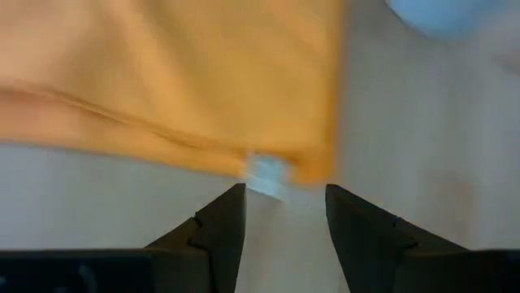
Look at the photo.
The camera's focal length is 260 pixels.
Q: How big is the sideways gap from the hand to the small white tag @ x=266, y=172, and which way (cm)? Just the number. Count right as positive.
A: -0.8
